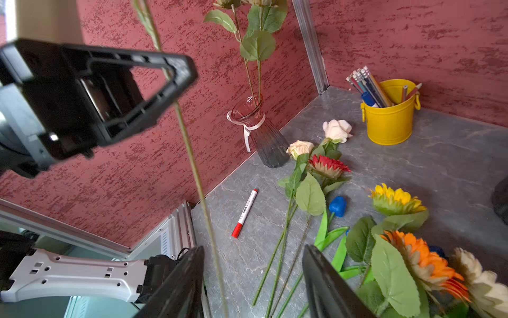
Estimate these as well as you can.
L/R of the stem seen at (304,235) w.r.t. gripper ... Right
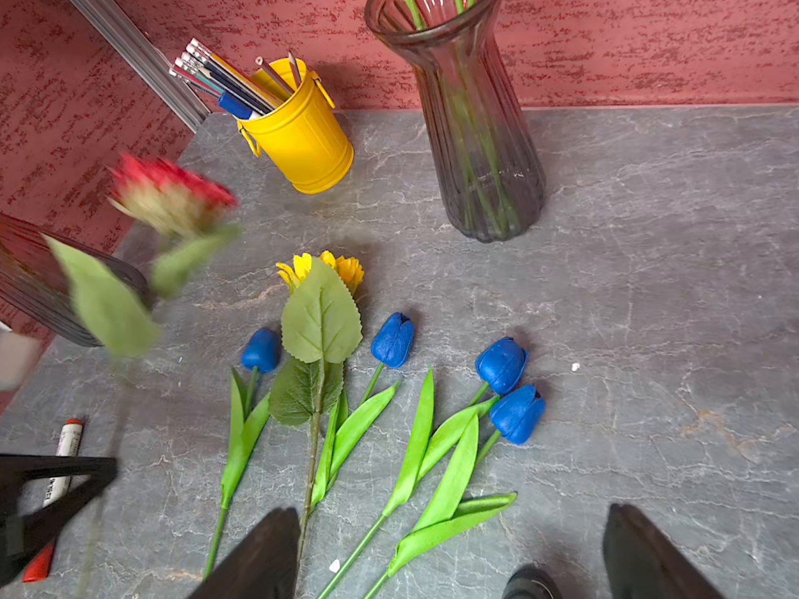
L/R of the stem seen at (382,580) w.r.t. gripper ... Left
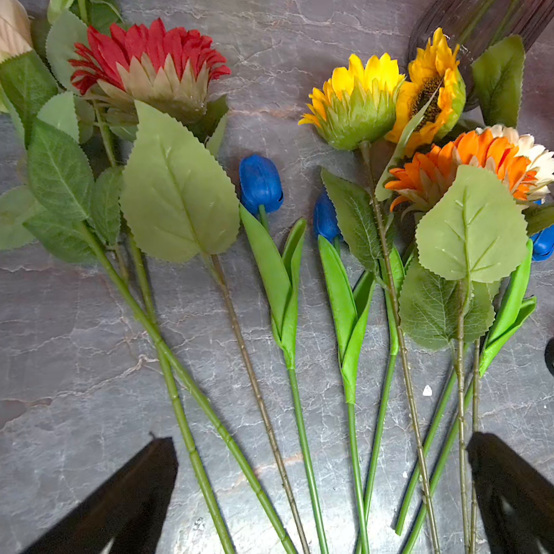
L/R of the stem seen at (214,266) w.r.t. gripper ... Left
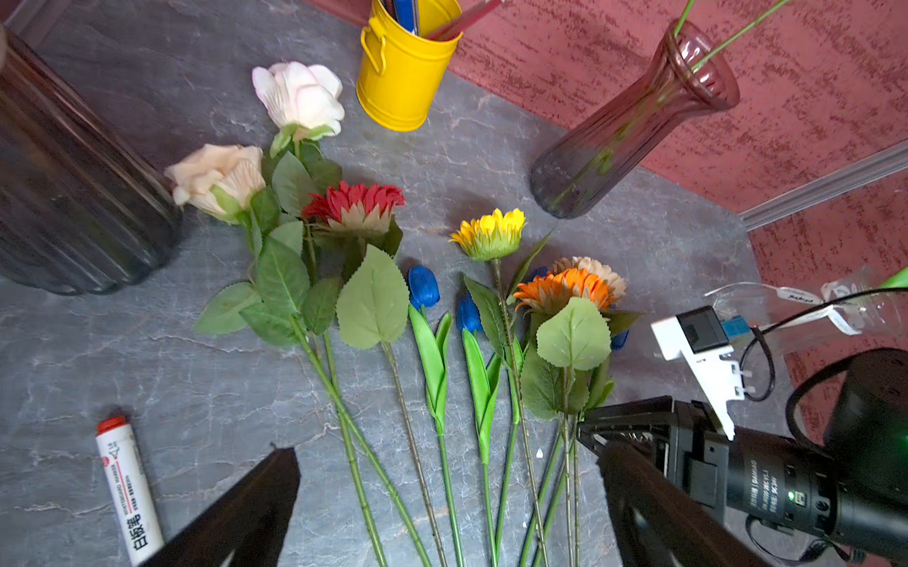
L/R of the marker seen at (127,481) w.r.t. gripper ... Left
